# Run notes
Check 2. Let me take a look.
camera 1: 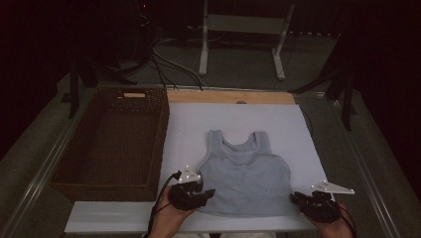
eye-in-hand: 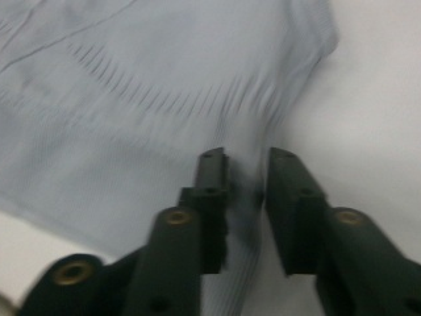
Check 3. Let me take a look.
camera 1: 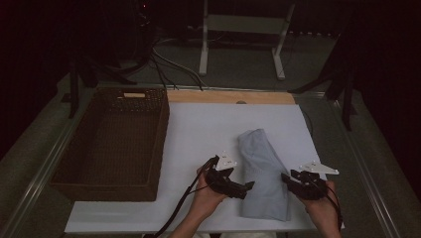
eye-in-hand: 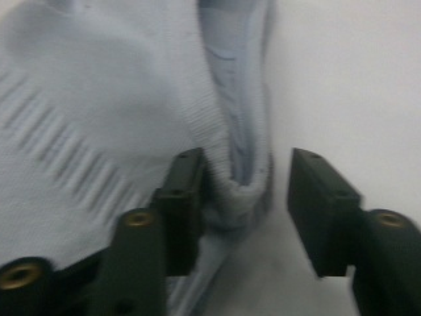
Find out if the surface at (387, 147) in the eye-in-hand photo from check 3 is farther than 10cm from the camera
yes
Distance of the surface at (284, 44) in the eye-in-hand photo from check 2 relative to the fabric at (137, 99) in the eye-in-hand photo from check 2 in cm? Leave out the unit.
7.0
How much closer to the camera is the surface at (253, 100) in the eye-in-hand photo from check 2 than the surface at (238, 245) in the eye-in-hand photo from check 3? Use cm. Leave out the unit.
3.1
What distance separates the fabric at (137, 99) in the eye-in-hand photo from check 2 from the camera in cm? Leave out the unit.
13.4
